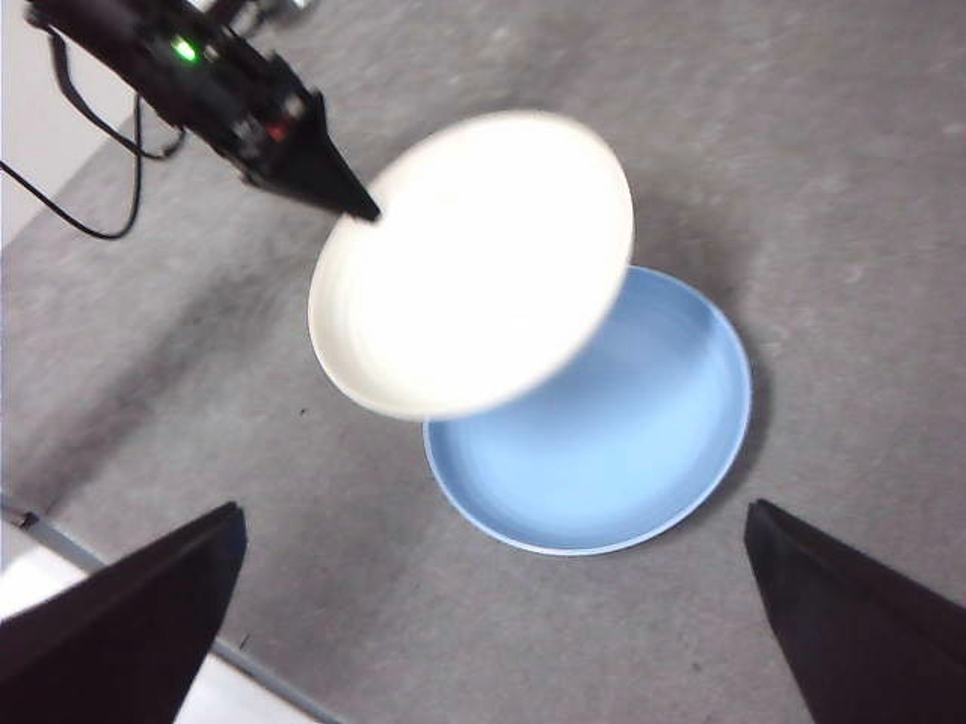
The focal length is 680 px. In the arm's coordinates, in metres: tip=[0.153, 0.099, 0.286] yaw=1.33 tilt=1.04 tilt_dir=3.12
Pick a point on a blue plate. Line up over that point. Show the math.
Blue plate: at (619, 438)
Going straight down, the gripper lands: below the picture
Error right in the picture ≈ -0.010 m
Error up in the picture ≈ 0.159 m
Picture right, in the arm's axes = (cos(yaw), sin(yaw)) = (cos(1.33), sin(1.33)) = (0.238, 0.971)
Picture up, in the arm's axes = (-sin(yaw), cos(yaw)) = (-0.971, 0.238)
Move = error right × picture right + error up × picture up = -0.010 × (0.238, 0.971) + 0.159 × (-0.971, 0.238) = (-0.157, 0.028) m
Goal = tip + move = (0.153, 0.099) + (-0.157, 0.028) = (-0.004, 0.127) m
Distance to move = √((-0.157)² + 0.028²) = 0.159 m
Lined up before the move (within 0.02 m)? 0.159 ≥ 0.02, so no
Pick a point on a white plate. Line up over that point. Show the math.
White plate: at (471, 264)
Going straight down, the gripper lands: below the picture
Error right in the picture ≈ -0.071 m
Error up in the picture ≈ 0.229 m
Picture right, in the arm's axes = (cos(yaw), sin(yaw)) = (cos(1.33), sin(1.33)) = (0.238, 0.971)
Picture up, in the arm's axes = (-sin(yaw), cos(yaw)) = (-0.971, 0.238)
Move = error right × picture right + error up × picture up = -0.071 × (0.238, 0.971) + 0.229 × (-0.971, 0.238) = (-0.239, -0.014) m
Goal = tip + move = (0.153, 0.099) + (-0.239, -0.014) = (-0.086, 0.085) m
Distance to move = √((-0.239)² + (-0.014)²) = 0.239 m
Lined up before the move (within 0.02 m)? 0.239 ≥ 0.02, so no
